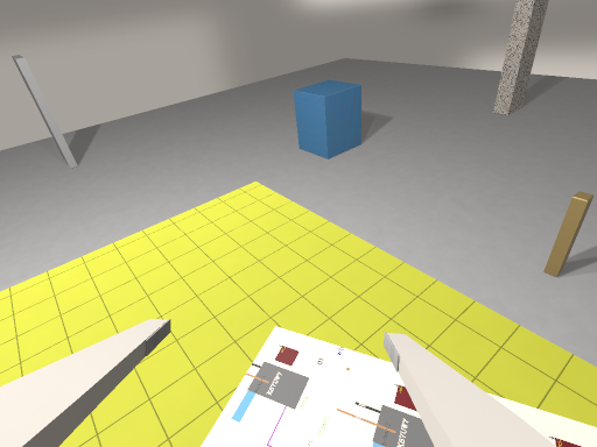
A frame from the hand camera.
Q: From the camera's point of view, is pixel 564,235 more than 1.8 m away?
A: No.
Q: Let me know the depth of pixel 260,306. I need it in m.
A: 0.40 m.
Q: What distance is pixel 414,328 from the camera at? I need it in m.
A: 0.36 m.
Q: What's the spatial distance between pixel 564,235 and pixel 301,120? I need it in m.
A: 1.81 m.
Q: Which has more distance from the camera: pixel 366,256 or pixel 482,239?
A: Pixel 482,239.
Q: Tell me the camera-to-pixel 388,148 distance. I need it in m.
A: 2.62 m.
